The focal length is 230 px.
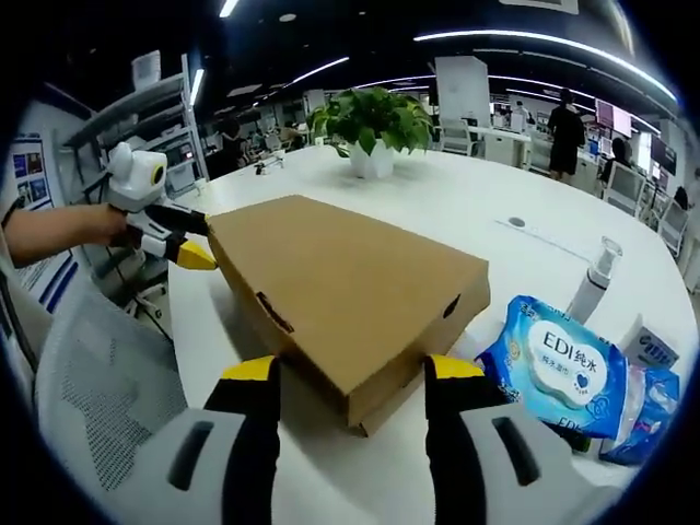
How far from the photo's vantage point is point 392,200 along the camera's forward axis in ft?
1.711

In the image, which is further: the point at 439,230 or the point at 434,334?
the point at 439,230

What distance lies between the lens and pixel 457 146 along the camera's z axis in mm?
2709

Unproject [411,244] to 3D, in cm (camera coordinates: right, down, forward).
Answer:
(4.6, -1.1, 17.1)

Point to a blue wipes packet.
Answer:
(558, 366)

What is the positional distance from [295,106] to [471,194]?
6.636m

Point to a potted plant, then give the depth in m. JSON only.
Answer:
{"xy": [372, 126], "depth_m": 0.546}

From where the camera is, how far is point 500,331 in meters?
0.202

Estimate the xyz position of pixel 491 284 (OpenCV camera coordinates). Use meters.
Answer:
(0.184, 0.035, 0.260)

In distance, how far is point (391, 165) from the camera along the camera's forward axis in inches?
27.10

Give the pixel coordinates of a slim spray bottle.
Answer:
(591, 290)

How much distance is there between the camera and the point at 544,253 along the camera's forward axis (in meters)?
0.291

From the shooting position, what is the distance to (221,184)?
43.64 inches

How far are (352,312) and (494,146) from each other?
3.170 meters

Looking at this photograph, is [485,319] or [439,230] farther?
[439,230]

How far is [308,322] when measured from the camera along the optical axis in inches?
4.00

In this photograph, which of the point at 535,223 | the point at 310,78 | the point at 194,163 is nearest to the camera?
the point at 535,223

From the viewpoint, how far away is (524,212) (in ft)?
1.351

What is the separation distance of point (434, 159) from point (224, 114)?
21.112 ft
